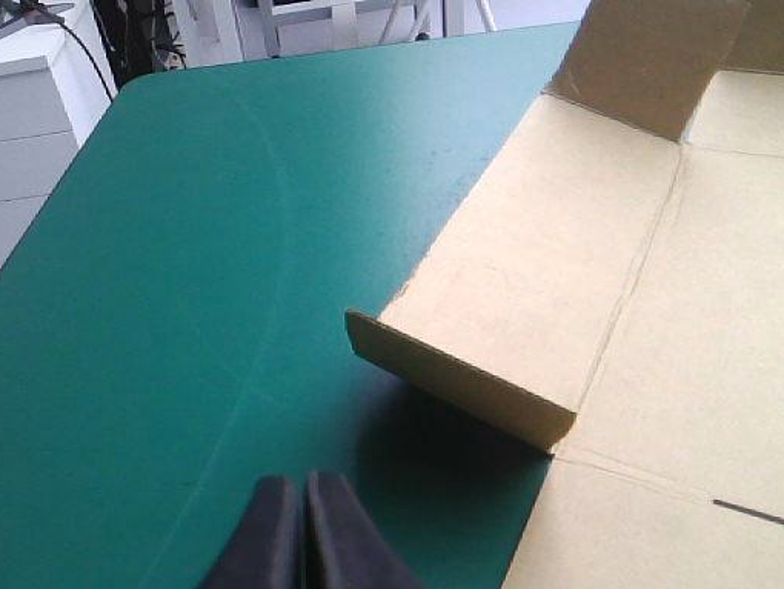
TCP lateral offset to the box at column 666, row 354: 17.6 centimeters to the right
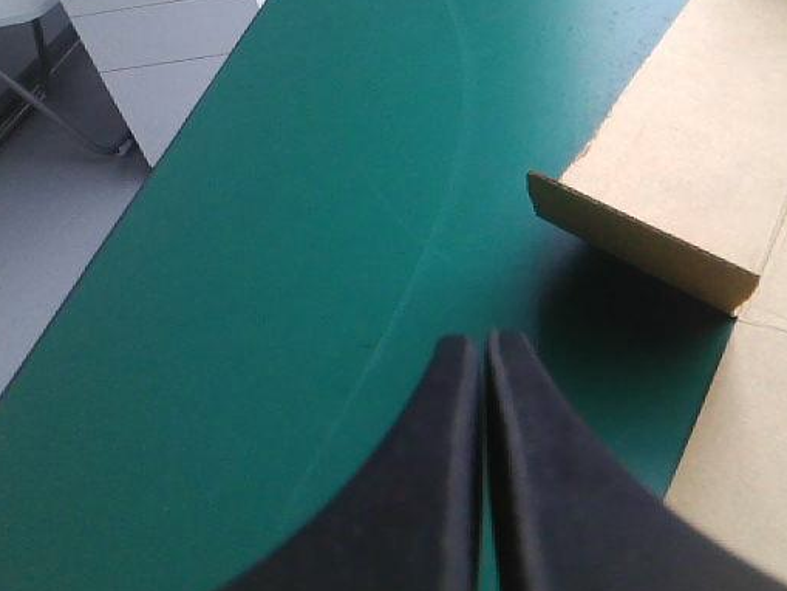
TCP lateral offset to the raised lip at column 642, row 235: 6.9 centimeters to the right
